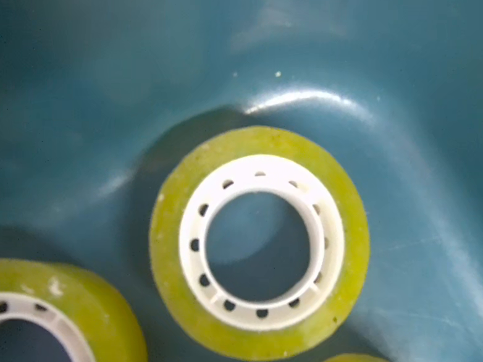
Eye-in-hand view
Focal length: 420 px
[request] Quick check: the yellow roll @ (x=258, y=157) wider than 6 cm?
A: Yes B: No
[reply] B: No
[request] Please tell me the depth of the yellow roll @ (x=258, y=157) as seen from the camera.
A: 9.2 cm B: 2.8 cm C: 5.1 cm D: 16.7 cm
[reply] A: 9.2 cm
